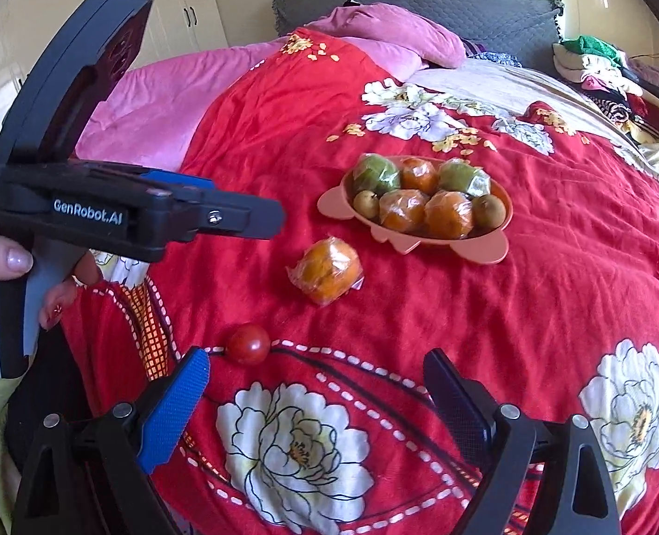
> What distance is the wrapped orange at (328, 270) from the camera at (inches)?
6.8 in
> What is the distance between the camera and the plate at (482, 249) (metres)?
0.177 m
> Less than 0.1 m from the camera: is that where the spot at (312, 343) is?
no
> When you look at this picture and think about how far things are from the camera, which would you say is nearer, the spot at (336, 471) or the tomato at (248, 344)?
the spot at (336, 471)
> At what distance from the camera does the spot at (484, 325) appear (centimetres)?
15.6 cm
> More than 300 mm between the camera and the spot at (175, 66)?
yes
